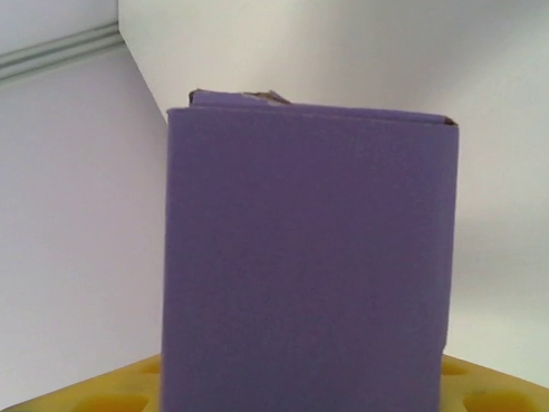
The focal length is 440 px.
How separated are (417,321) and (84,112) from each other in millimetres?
817

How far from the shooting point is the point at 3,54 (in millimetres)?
730

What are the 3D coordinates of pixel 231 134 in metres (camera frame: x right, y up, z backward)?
(-0.006, 0.010, -0.059)

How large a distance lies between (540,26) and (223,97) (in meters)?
0.15

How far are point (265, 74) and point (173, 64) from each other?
0.26 meters

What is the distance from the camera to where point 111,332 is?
0.75 metres

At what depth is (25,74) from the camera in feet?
2.47

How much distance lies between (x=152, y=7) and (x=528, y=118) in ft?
1.62

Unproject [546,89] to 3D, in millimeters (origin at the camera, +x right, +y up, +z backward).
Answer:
(110, 47, -169)

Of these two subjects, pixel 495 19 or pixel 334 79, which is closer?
pixel 495 19

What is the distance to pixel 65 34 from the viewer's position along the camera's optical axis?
2.528 ft

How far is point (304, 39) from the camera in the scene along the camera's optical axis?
29.8cm

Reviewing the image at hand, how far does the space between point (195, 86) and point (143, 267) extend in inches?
14.52

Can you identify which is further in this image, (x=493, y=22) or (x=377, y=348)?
(x=493, y=22)

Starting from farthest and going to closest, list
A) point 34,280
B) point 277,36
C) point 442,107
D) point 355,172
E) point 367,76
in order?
point 34,280 → point 277,36 → point 367,76 → point 442,107 → point 355,172

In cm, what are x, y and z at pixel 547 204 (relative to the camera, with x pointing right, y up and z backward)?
(12.6, 0.1, -19.4)

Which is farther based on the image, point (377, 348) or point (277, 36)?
point (277, 36)

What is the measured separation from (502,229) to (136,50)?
2.188 feet

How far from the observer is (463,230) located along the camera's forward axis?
250 mm

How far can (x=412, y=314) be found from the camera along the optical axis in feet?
0.20

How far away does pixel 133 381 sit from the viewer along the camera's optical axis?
0.07 m

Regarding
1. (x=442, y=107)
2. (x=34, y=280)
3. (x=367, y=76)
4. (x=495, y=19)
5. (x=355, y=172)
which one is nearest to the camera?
(x=355, y=172)

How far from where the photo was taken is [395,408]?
6.1 cm
